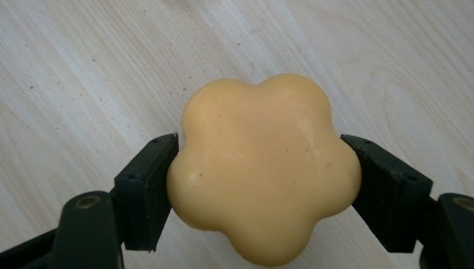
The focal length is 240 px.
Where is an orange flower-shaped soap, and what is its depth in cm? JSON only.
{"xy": [264, 172], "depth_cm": 7.1}
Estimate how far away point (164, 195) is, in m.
0.078
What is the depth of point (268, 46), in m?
0.151
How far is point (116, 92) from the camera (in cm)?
14.3
